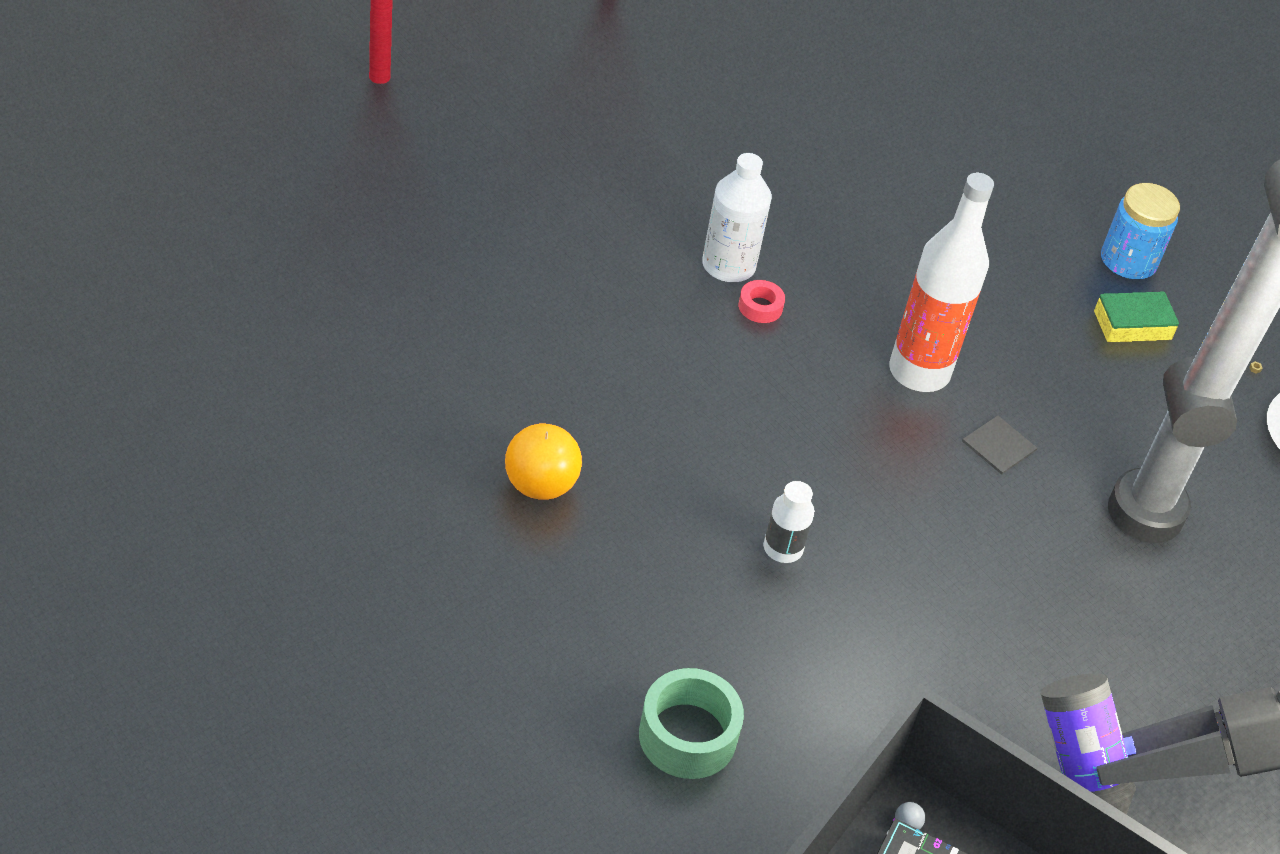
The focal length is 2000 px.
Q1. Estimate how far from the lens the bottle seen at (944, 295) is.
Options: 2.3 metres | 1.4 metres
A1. 2.3 metres

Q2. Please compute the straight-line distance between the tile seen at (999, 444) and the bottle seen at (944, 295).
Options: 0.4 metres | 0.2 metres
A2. 0.2 metres

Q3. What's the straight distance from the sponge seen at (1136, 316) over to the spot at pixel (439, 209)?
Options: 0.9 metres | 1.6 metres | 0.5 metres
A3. 0.9 metres

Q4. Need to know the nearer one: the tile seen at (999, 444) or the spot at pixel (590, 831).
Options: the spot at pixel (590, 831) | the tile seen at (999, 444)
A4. the spot at pixel (590, 831)

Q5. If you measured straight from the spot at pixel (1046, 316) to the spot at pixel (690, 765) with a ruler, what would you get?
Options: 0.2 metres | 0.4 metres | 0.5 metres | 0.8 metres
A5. 0.8 metres

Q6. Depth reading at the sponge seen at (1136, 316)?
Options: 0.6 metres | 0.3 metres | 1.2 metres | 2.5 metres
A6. 2.5 metres

